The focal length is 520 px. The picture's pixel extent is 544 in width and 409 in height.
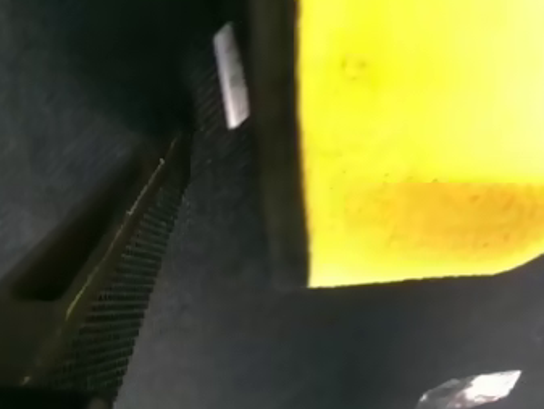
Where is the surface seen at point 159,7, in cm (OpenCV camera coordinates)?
(-2.2, -3.9, 10.8)

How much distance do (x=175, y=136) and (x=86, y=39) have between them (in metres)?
0.03

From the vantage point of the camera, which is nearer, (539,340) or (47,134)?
(47,134)

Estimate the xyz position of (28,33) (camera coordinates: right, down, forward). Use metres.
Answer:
(-0.046, -0.032, 0.105)

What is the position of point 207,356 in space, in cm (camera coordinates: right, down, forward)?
(-2.1, 5.0, 17.5)

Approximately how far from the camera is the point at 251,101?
0.410ft

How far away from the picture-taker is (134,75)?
11.5cm

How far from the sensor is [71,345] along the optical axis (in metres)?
0.07

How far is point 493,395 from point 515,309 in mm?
68

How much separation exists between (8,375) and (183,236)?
0.08 metres

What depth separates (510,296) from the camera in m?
0.21

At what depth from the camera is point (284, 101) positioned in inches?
4.80

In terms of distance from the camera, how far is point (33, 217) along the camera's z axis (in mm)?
128

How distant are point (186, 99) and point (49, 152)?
3.2cm

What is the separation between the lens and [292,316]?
0.18 meters

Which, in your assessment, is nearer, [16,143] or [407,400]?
[16,143]

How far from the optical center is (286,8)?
0.11 metres

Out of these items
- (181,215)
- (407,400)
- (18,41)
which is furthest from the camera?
(407,400)

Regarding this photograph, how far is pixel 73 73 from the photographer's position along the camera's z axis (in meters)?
0.11

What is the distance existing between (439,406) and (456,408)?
13mm

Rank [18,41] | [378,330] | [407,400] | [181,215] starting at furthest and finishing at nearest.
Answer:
1. [407,400]
2. [378,330]
3. [181,215]
4. [18,41]

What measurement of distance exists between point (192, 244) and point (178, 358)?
1.86 inches
